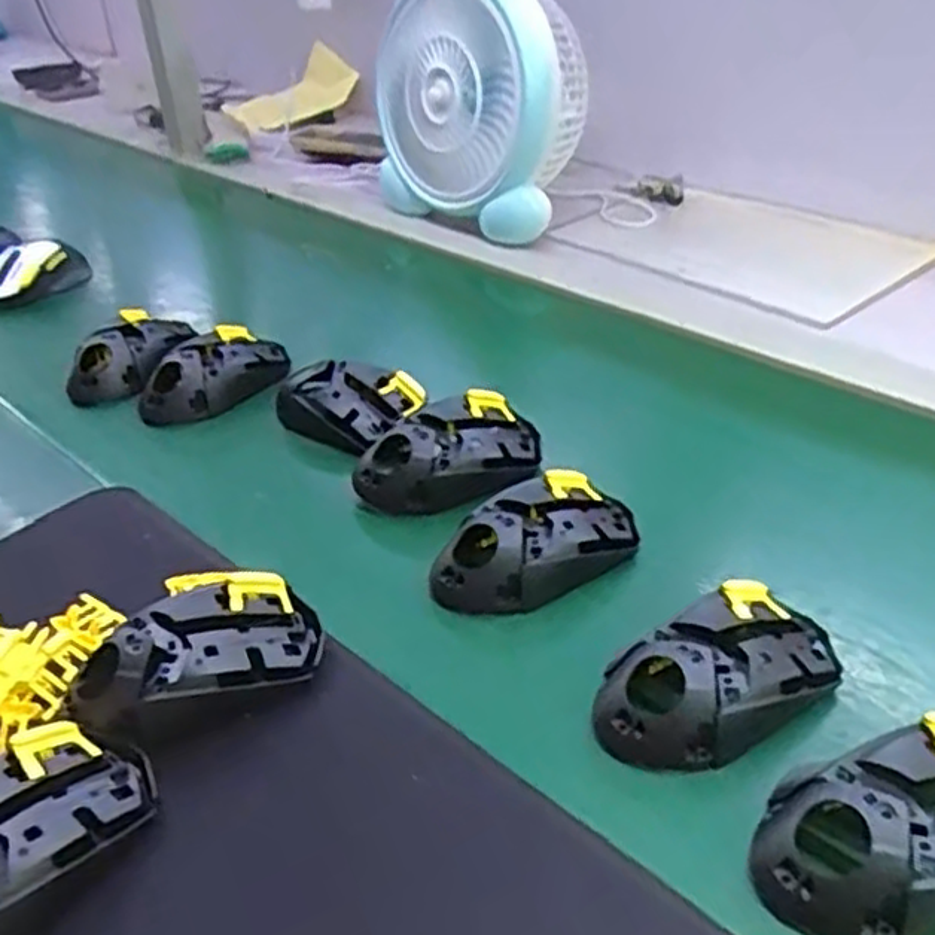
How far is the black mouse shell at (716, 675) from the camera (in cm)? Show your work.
Edge pixels: (611, 756), (810, 618)
Physical size ≈ 10.8 cm
Size in the image = √((810 - 611)² + (756 - 618)²) = 242 px
Focal length ≈ 940 px
Distance from the camera = focal length × physical size / size in the image = 940 × 10.8 / 242 = 42.0 cm
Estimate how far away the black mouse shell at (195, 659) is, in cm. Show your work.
Edge pixels: (69, 694), (324, 632)
Physical size ≈ 12.0 cm
Size in the image = √((324 - 69)² + (694 - 632)²) = 262 px
Distance from the camera = focal length × physical size / size in the image = 940 × 12.0 / 262 = 43.1 cm
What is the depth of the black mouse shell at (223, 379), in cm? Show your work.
Edge pixels: (139, 416), (282, 345)
Physical size ≈ 11.5 cm
Size in the image = √((282 - 139)² + (416 - 345)²) = 160 px
Distance from the camera = focal length × physical size / size in the image = 940 × 11.5 / 160 = 67.6 cm
